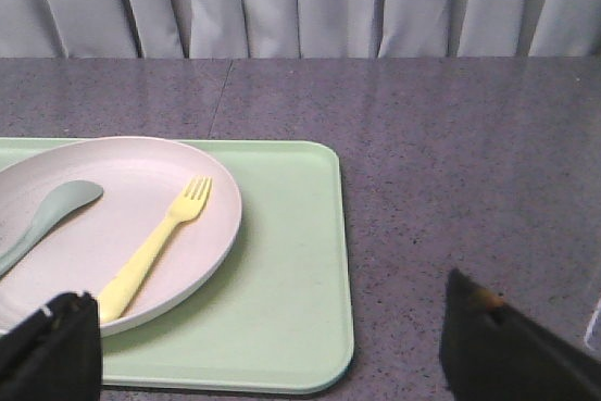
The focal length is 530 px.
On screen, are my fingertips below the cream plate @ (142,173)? Yes.
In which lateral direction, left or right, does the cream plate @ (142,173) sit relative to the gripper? Left!
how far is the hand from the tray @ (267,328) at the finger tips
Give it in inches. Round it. About 10 inches from the tray @ (267,328).
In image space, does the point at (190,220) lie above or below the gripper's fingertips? The point at (190,220) appears above the gripper's fingertips in the shot.
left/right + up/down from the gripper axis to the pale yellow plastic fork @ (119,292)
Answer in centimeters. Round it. It's 10 centimeters to the left and 13 centimeters down.
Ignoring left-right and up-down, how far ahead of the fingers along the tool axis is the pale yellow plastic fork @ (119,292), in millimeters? About 217 millimeters.
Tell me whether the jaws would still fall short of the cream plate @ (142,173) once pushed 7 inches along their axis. Yes
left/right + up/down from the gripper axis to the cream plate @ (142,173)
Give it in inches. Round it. The alignment correction needed for the cream plate @ (142,173) in the tool frame is 4 inches to the left and 4 inches down.
